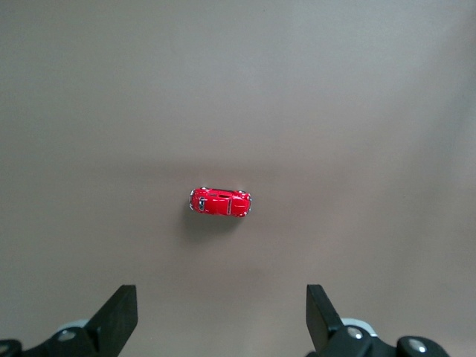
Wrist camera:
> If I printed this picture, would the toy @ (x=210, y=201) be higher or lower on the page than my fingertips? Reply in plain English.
The toy @ (x=210, y=201) is higher in the picture.
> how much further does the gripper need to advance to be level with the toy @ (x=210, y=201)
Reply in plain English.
The forward offset of the toy @ (x=210, y=201) from the gripper's fingertips along the approach axis is 34.5 cm.
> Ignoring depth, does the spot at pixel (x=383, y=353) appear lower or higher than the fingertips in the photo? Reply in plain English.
In the photo, the spot at pixel (x=383, y=353) appears lower than the fingertips.
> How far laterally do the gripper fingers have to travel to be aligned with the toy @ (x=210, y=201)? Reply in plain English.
The side offset from the fingertips to the toy @ (x=210, y=201) works out to 4.2 cm to the left.
